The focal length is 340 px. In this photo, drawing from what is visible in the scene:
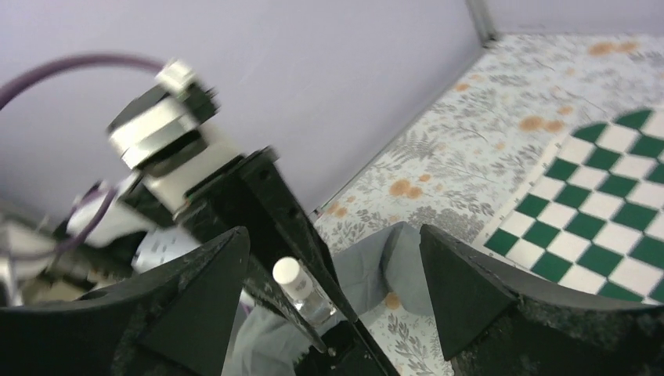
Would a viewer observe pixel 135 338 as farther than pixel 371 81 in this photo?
No

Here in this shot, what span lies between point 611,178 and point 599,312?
54.5 cm

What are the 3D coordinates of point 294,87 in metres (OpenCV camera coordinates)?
(-0.089, -0.229, 0.742)

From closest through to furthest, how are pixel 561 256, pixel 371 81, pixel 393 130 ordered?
pixel 561 256 → pixel 371 81 → pixel 393 130

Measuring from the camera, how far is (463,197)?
0.590 m

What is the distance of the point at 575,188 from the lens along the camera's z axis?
48.6cm

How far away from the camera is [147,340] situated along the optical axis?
70mm

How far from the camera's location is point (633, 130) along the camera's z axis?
0.481m

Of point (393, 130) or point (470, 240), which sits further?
point (393, 130)

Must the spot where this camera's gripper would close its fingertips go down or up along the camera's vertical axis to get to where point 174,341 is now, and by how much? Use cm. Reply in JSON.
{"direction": "down", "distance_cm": 1.8}

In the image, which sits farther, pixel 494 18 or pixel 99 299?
pixel 494 18

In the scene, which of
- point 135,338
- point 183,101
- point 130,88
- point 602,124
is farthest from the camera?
point 130,88

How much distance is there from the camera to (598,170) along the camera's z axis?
48.4 cm

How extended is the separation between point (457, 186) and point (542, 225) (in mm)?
162

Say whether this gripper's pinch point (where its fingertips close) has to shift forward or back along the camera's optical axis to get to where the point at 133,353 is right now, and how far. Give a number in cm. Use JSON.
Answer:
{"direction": "back", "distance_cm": 8.4}

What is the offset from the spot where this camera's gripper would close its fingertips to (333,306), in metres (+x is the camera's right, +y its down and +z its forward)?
(-0.001, 0.057, 0.073)

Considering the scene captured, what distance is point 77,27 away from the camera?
54.8 centimetres

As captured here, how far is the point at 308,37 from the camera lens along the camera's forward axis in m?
0.712

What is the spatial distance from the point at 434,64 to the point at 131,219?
0.774m

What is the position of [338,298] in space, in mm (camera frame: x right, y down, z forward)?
(2, 70, 222)

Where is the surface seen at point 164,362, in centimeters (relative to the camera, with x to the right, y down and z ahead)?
(-3.9, 3.9, 7.7)

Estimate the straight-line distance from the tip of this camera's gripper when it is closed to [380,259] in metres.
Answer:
0.387

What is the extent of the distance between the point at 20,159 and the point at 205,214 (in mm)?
601

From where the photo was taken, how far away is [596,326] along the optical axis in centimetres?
4.8

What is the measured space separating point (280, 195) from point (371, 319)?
1.272ft

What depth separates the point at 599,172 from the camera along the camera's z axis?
1.578 ft

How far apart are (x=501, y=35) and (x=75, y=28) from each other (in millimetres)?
911
